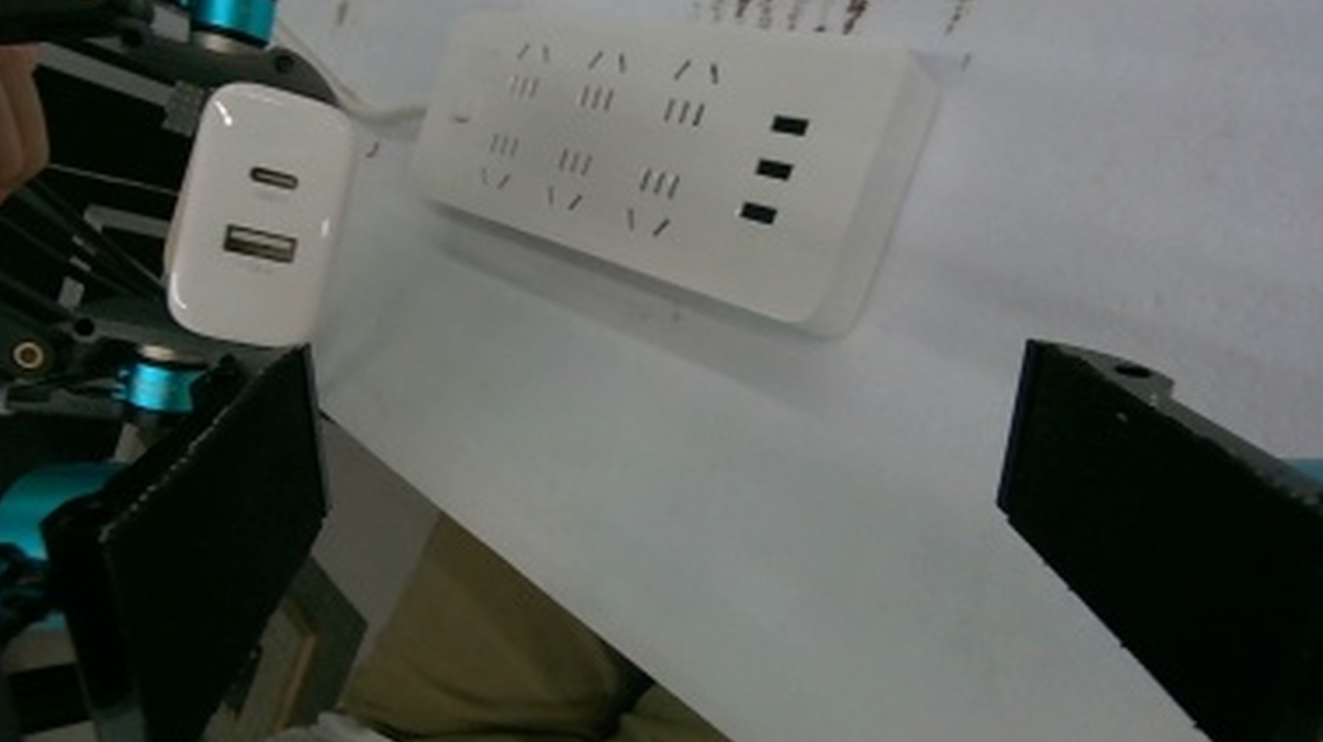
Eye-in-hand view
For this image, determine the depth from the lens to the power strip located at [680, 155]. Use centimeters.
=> 25.6
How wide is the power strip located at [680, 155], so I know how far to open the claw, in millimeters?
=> 85
